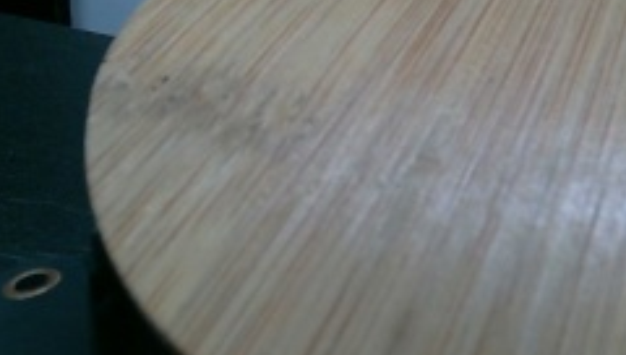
Prompt: In this picture, how far from the camera is the wooden lid located at 494,165 in m?
Response: ~0.066 m

Prompt: The wooden lid located at 494,165 to the spot at 408,259, how far in m?
Response: ~0.016 m

Prompt: Need depth of the spot at 408,24 from the camera. Use m.
Response: ~0.079 m

